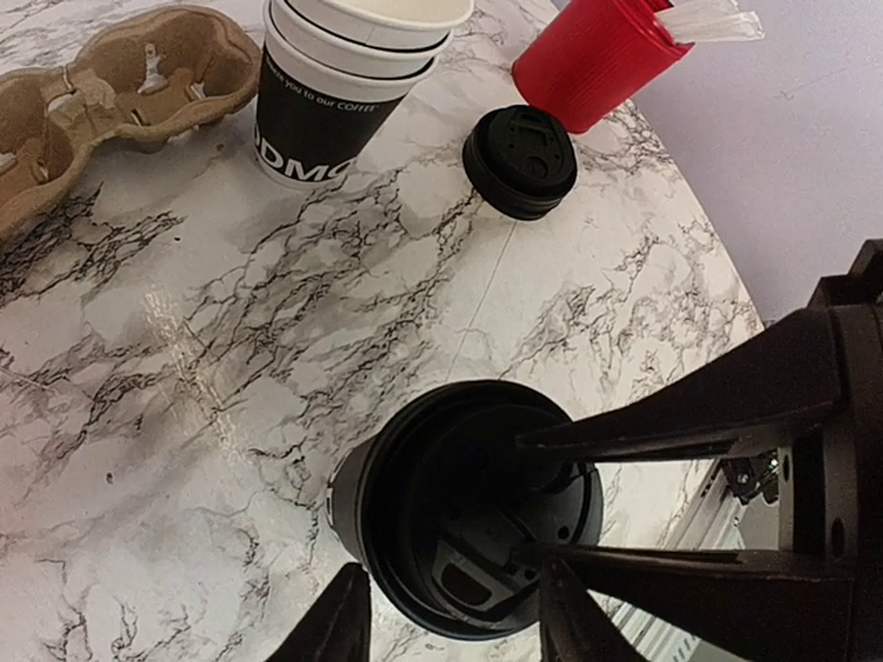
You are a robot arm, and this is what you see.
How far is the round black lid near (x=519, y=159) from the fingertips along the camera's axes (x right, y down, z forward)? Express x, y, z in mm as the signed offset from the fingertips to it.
(49, -184, 226)
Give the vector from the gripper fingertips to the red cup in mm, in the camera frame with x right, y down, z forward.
(129, -302, 239)
